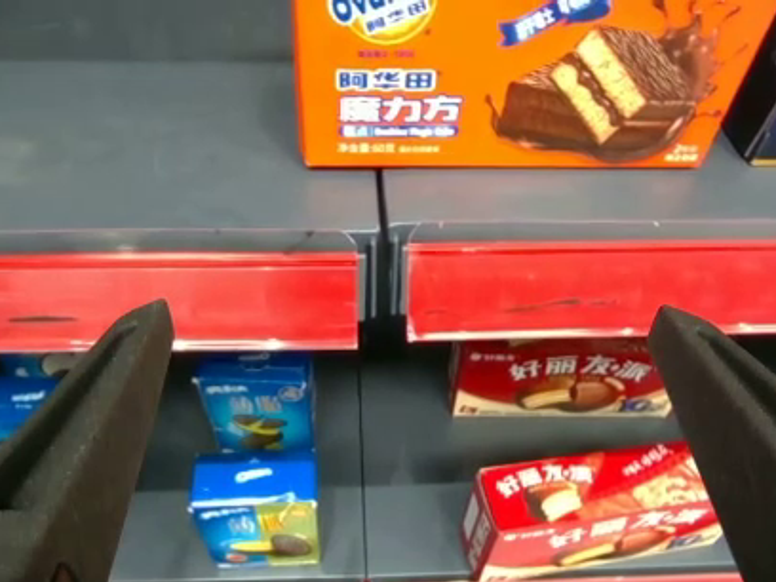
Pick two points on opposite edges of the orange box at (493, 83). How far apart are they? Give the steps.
Physical size ≈ 17.1 cm
Edges: (299, 83), (738, 83)
Size in pixels = 738 - 299 = 439 px
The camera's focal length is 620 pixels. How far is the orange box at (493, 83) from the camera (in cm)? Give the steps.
Distance = focal length · physical size / size in pixels = 620 · 17.1 / 439 = 24.2 cm
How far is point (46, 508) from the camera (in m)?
0.075
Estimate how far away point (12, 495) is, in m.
0.079
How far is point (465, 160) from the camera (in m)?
0.267
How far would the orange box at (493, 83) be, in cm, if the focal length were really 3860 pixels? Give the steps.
Distance = focal length · physical size / size in pixels = 3860 · 17.1 / 439 = 150.4 cm
